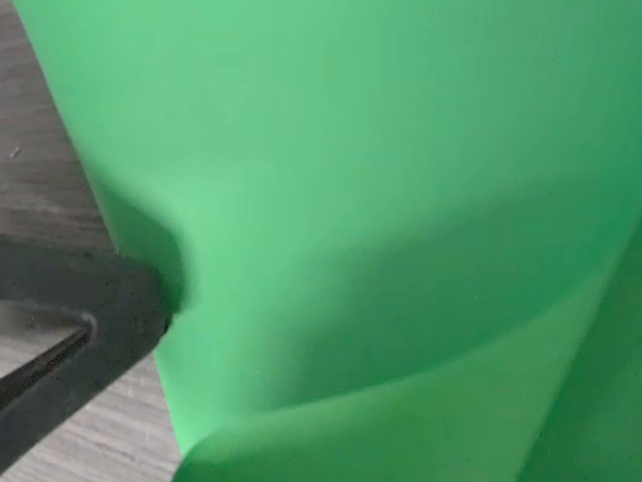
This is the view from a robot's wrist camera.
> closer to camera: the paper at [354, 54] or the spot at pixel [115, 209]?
The paper at [354, 54]
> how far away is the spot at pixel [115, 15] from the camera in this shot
10.6 centimeters
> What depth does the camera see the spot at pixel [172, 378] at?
12.0 centimeters
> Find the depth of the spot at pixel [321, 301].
10.1 centimeters
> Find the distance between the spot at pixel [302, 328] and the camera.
10.4 centimeters
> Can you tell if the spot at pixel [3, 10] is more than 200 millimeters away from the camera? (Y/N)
N
